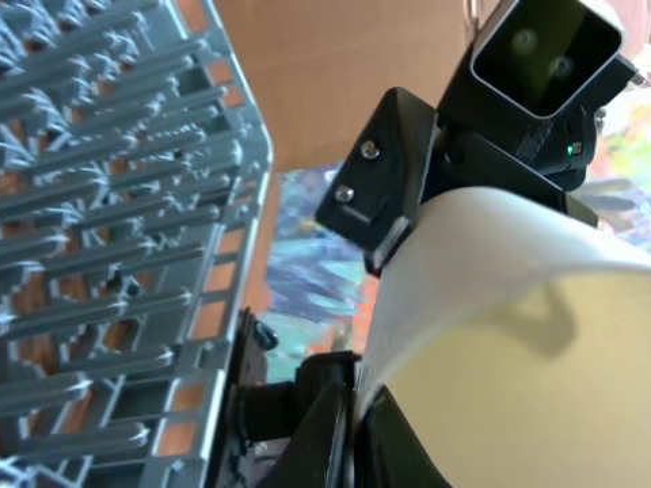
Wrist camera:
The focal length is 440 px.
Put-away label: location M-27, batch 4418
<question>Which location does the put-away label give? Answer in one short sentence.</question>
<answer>The label gives location M-27.</answer>
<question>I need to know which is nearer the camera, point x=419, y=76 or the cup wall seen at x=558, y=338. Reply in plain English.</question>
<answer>From the camera's viewpoint, the closer of point x=419, y=76 and the cup wall seen at x=558, y=338 is the cup wall seen at x=558, y=338.</answer>
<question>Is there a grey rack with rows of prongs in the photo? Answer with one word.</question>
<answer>Yes</answer>
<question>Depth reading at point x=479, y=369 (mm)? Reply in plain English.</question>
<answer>The distance between the camera and point x=479, y=369 comes out to 128 mm.</answer>
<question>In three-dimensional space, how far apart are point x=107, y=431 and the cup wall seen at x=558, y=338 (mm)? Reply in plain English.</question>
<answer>Taking depth into account, point x=107, y=431 and the cup wall seen at x=558, y=338 are 247 mm apart.</answer>
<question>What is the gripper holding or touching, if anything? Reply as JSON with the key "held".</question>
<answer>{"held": "white curved object, like a cup or bowl"}</answer>
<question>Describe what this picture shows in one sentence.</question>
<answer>A close-up wrist view shows a pale, curved cup-like object at the gripper, next to a grey pronged rack, with a black camera mount and a colourful painted-looking surface behind.</answer>
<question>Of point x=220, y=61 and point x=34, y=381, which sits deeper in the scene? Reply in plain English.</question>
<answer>Out of point x=220, y=61 and point x=34, y=381, the one further from the camera is point x=220, y=61.</answer>
